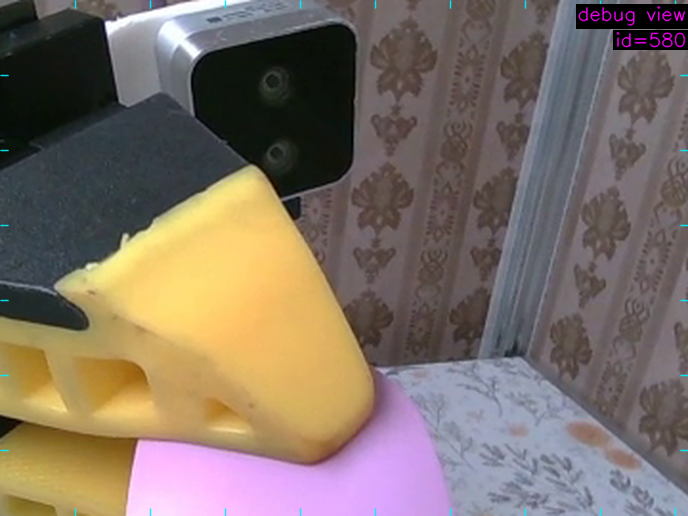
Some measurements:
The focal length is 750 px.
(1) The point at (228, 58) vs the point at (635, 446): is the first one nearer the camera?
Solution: yes
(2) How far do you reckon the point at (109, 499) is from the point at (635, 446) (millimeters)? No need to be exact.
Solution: 668 millimetres
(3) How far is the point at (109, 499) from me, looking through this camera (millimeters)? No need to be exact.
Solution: 111 millimetres
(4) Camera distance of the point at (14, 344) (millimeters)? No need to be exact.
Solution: 93 millimetres
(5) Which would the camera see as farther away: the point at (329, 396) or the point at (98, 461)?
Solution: the point at (98, 461)
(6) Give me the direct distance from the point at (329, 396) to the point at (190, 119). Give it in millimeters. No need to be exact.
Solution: 53 millimetres
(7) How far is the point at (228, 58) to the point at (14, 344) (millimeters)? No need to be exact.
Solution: 84 millimetres
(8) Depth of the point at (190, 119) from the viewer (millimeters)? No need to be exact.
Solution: 119 millimetres
